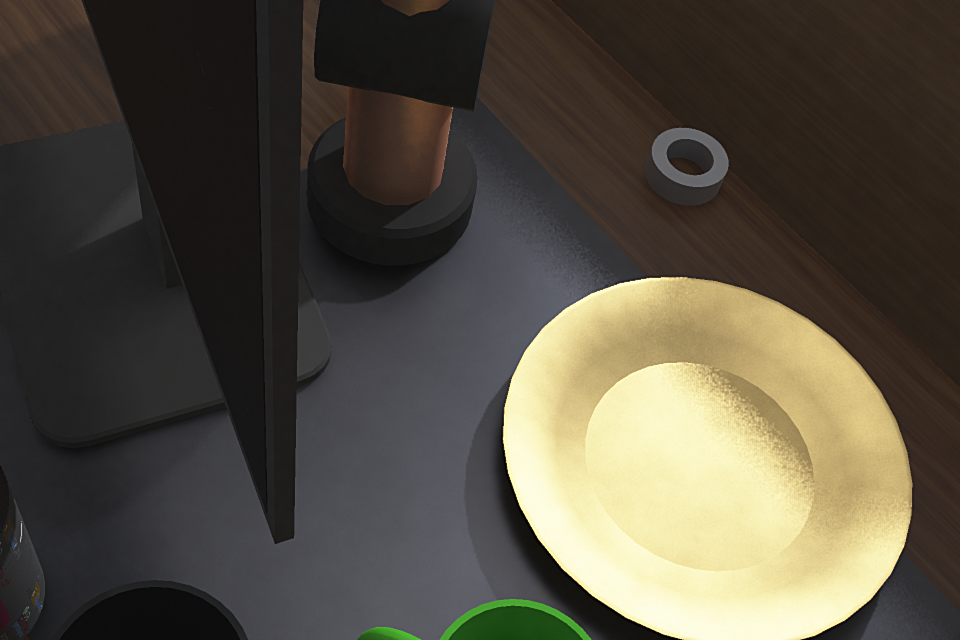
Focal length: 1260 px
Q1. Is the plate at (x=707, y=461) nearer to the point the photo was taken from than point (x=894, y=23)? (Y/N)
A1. Y

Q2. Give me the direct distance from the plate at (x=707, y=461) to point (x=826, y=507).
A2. About 71 mm, straight-line.

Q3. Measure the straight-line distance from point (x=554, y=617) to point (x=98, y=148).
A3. The distance is about 433 mm.

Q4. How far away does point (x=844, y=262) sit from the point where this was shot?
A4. Roughly 1143 mm from the viewpoint.

